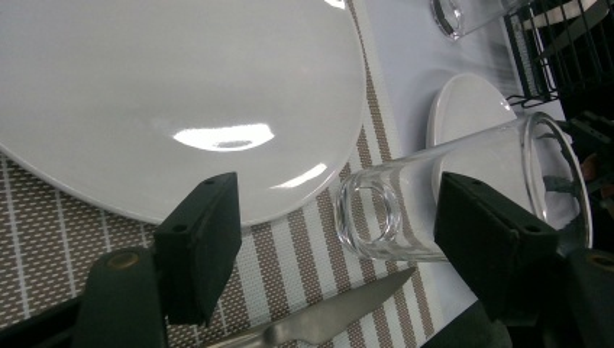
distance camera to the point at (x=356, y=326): 18.9 centimeters
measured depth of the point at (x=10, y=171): 11.1 centimeters
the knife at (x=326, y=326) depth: 17.4 centimeters
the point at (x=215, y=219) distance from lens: 7.7 centimeters
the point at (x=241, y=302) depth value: 15.0 centimeters
